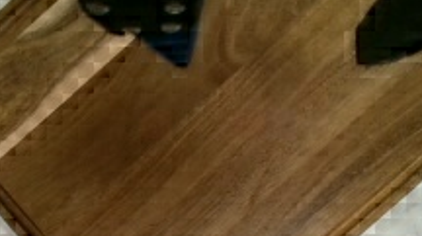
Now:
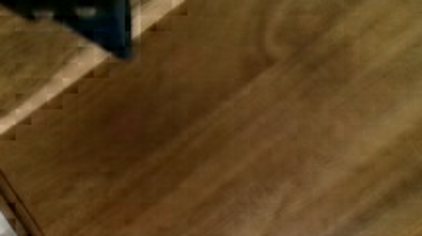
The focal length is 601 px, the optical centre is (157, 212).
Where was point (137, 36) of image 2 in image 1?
[112, 56]
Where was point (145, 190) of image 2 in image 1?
[135, 192]
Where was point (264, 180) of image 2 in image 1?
[238, 171]
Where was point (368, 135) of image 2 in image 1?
[323, 122]
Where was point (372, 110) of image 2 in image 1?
[324, 100]
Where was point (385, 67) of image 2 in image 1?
[332, 61]
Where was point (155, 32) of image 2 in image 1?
[127, 51]
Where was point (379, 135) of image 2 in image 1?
[333, 121]
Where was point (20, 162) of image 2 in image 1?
[21, 180]
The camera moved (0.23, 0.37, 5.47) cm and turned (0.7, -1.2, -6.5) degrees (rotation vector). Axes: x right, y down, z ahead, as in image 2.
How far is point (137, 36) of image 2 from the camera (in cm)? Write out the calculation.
In image 1: (112, 56)
Lens distortion: small
With the camera's turn undone = (112, 56) rotated by (-0.7, 1.2, 6.5) degrees = (142, 61)
Shift in y = 61 - 36 = 25 px
Pixels from centre = 61 - 212 = -151 px
Depth = (focal length * move down - pixels from centre * move ahead) / shift = (601 * 0.37 - (-151) * 5.47) / 25 = (222.37 - (-825.97)) / 25 = 1048.34 / 25 = 41.9 cm
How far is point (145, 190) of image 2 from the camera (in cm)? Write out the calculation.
In image 1: (135, 192)
Lens distortion: small
With the camera's turn undone = (135, 192) rotated by (-0.7, 1.2, 6.5) degrees = (150, 198)
Shift in y = 198 - 190 = 8 px, too small to triangulate
Depth ~ 40.5 cm
